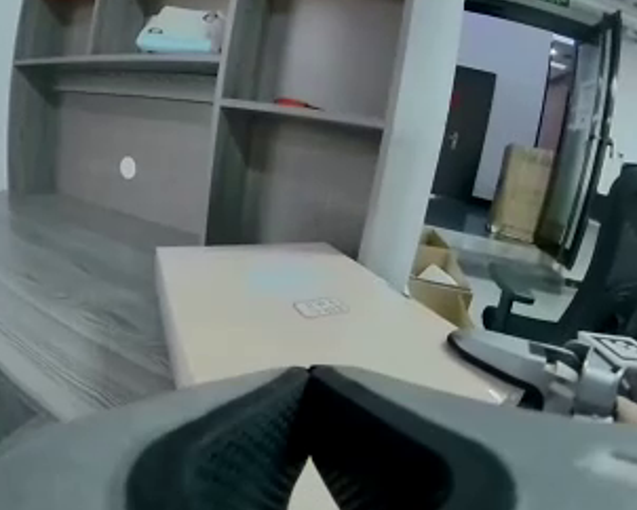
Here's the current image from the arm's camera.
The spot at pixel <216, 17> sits 0.421 m from the camera.
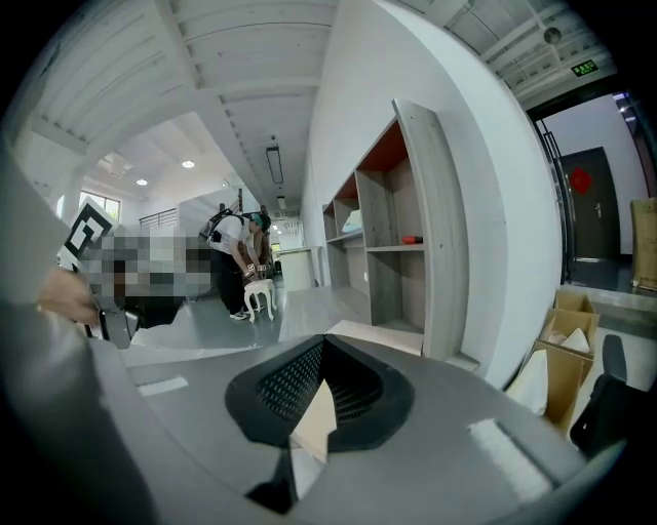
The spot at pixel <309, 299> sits 0.890 m from the camera.
